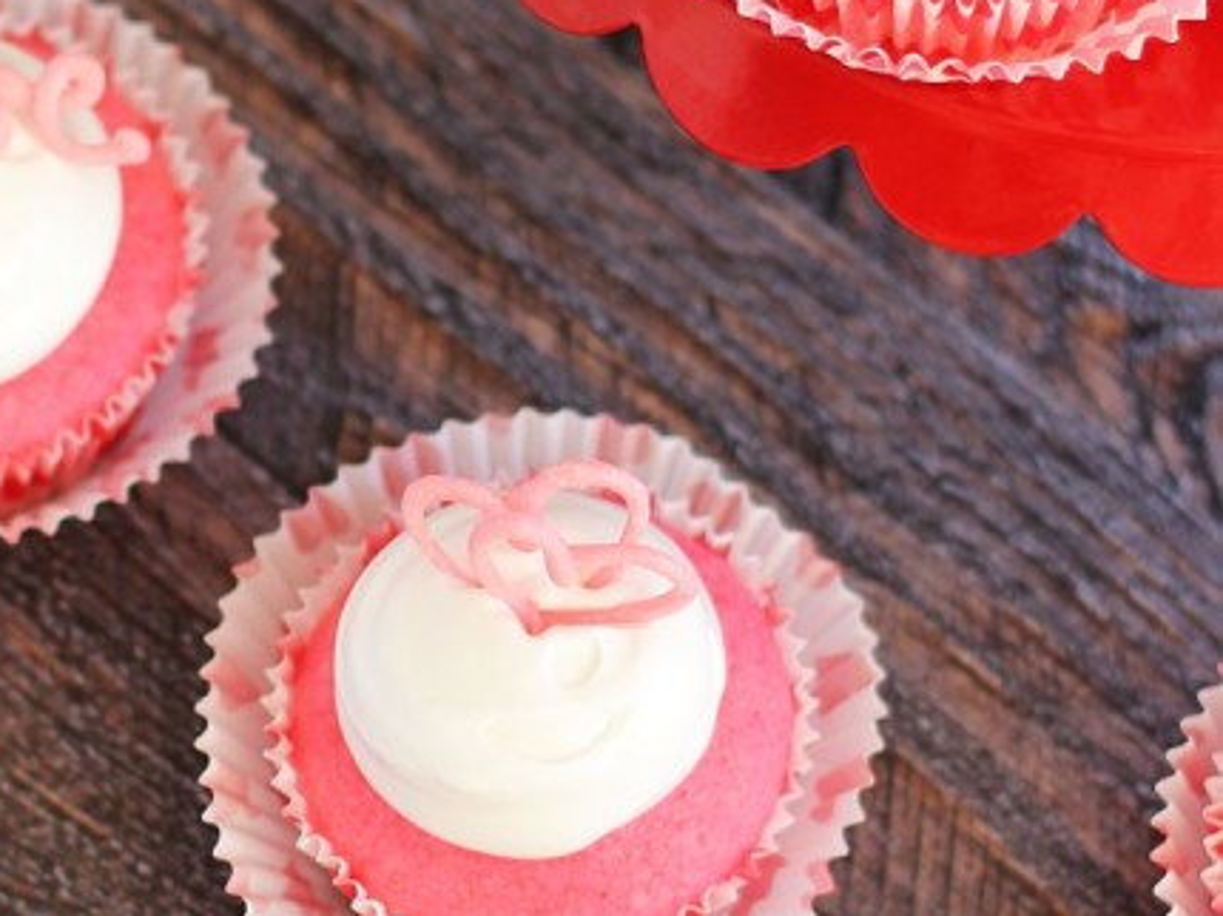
the pink frosting heart swirl seen at (553, 547) long side	3.7 cm
camera-to-pink frosting heart swirl seen at (553, 547) distance	72.4 cm
